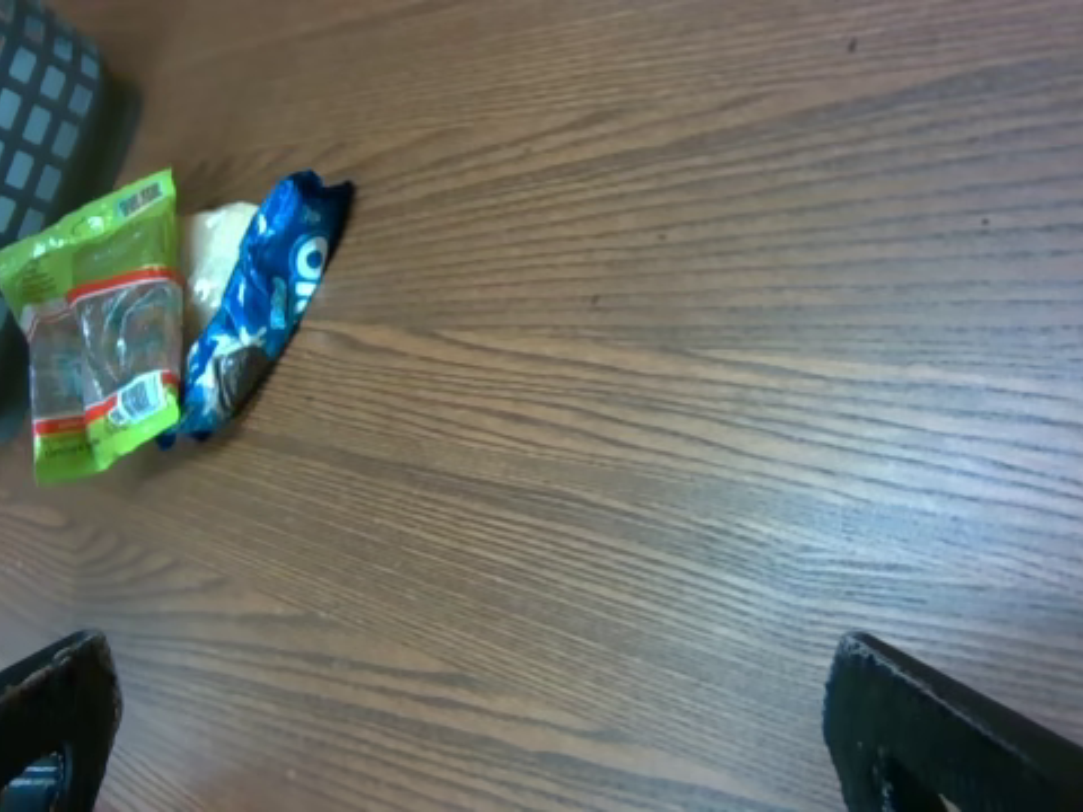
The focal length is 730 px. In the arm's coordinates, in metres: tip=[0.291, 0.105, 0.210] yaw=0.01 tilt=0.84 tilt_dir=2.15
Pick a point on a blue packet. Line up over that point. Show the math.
Blue packet: pixel (296, 228)
Where the gripper would land: (765, 616)
Offset right in the picture ~ -0.233 m
Offset up in the picture ~ 0.212 m
Picture right, in the arm's axes = (cos(yaw), sin(yaw)) = (cos(0.01), sin(0.01)) = (1.000, 0.010)
Picture up, in the arm's axes = (-sin(yaw), cos(yaw)) = (-0.010, 1.000)
Move = offset right * picture right + offset up * picture up = -0.233 * (1.000, 0.010) + 0.212 * (-0.010, 1.000) = (-0.235, 0.210) m
New position = tip + move = (0.291, 0.105) + (-0.235, 0.210) = (0.056, 0.315) m
Length of the move = sqrt((-0.235)**2 + 0.210**2) = 0.315 m
Already lined up (within 0.02 m)? 0.315 >= 0.02, so no
